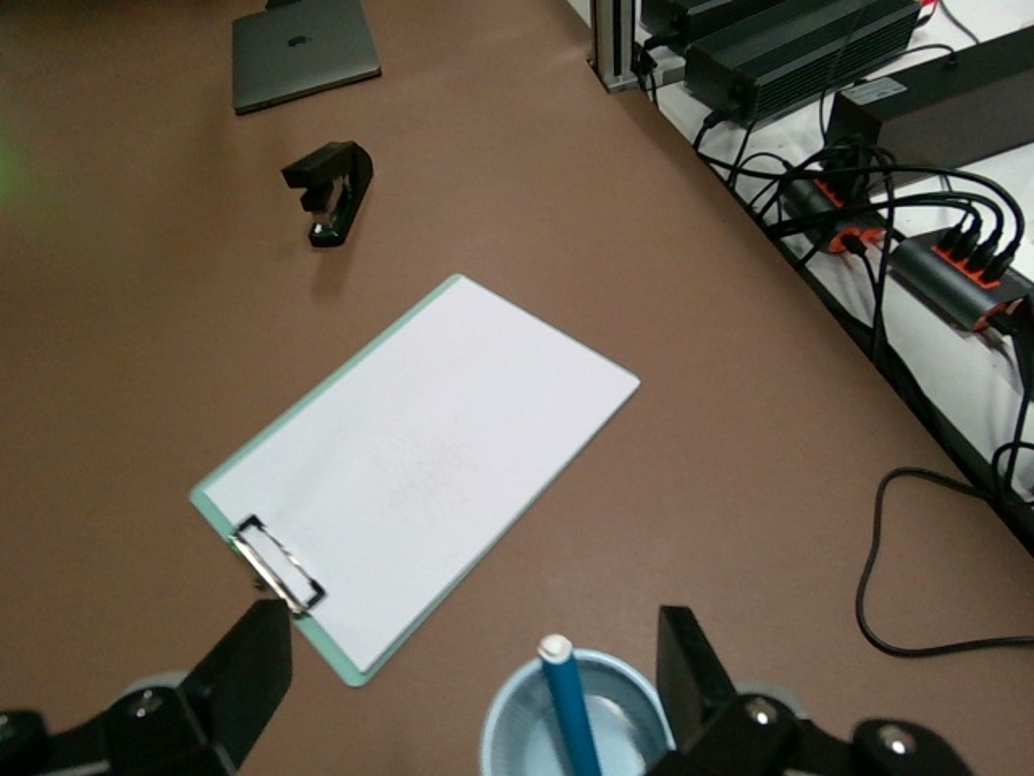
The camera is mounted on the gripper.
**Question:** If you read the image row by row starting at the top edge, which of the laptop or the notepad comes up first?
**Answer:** the laptop

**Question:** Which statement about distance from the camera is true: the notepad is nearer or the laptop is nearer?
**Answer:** the notepad is nearer

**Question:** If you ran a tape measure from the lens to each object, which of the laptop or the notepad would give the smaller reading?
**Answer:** the notepad

